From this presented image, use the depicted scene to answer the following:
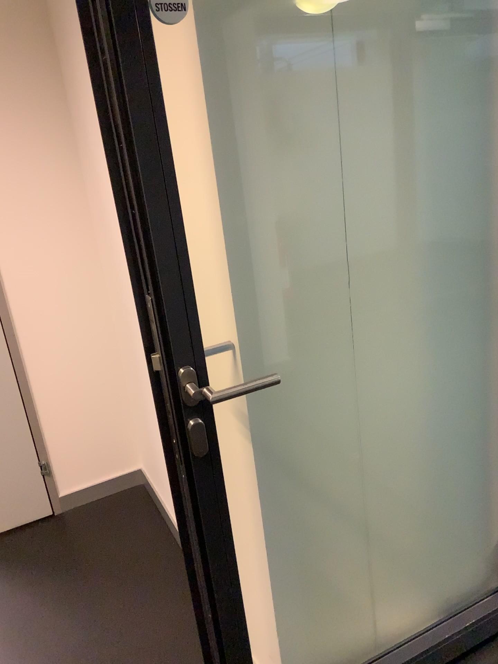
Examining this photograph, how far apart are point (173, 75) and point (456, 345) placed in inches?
35.8

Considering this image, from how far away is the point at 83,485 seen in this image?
8.38 feet

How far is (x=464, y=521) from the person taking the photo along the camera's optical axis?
1559 mm

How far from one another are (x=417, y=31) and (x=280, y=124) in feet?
1.22

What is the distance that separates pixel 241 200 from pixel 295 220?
0.13m

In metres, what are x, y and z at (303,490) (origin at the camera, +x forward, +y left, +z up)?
(1.27, -0.13, -0.38)

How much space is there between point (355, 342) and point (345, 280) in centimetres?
15

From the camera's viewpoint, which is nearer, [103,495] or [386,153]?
[386,153]

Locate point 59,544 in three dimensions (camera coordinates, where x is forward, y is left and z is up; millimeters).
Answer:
(2271, 775, -906)

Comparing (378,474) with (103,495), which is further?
(103,495)

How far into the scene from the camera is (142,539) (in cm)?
223

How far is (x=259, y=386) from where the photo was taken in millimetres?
911

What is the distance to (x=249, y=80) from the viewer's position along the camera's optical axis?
1.01 meters

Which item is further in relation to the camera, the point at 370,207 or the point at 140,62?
the point at 370,207

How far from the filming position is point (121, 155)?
845 millimetres

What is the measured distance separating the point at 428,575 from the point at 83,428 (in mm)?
1581

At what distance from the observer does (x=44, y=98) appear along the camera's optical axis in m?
2.11

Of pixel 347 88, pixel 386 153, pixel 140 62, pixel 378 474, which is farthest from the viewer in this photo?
pixel 378 474

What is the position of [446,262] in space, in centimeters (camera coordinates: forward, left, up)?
(131, -47, 15)

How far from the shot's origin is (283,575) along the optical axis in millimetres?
1311

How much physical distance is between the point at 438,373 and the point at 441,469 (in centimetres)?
28

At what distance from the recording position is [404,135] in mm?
1180

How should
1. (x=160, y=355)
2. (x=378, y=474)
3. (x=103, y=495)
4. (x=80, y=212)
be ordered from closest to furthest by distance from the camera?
(x=160, y=355) < (x=378, y=474) < (x=80, y=212) < (x=103, y=495)
